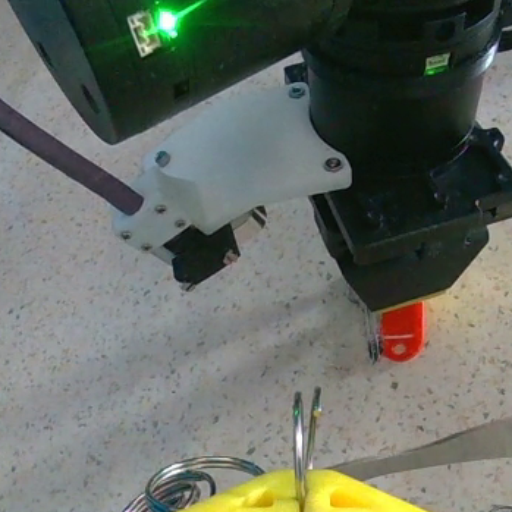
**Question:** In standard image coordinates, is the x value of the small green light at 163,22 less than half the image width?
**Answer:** yes

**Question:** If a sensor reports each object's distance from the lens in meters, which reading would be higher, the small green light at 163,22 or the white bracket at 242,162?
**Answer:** the white bracket

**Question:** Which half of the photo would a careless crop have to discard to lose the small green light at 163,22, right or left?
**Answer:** left

